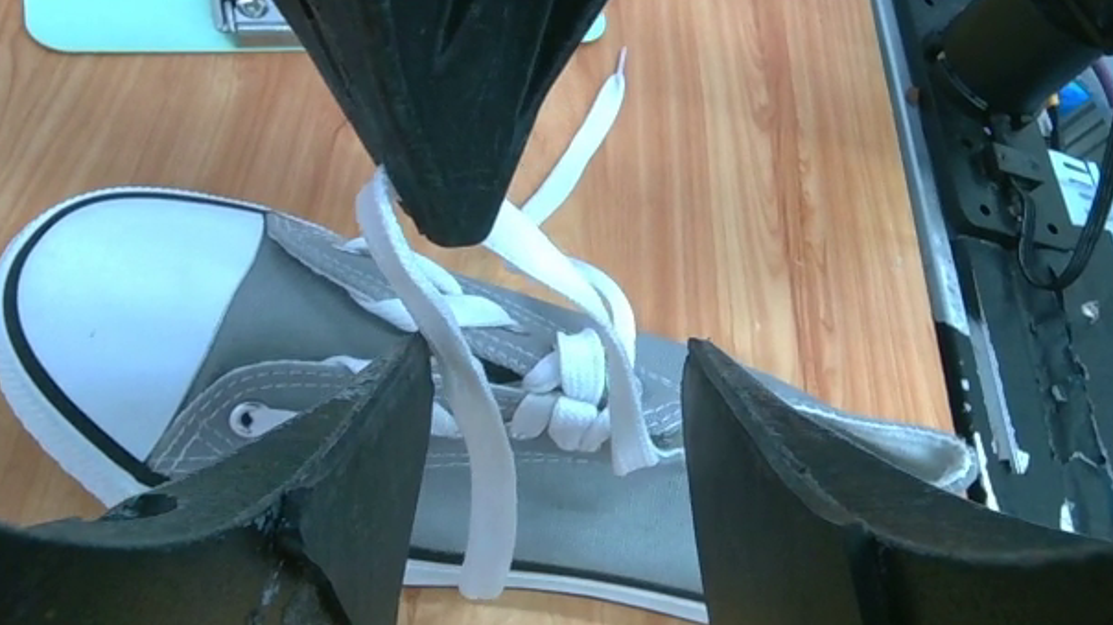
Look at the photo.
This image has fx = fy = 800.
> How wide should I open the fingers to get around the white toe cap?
About 5.4 cm
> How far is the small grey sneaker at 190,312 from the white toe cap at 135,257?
About 2.1 cm
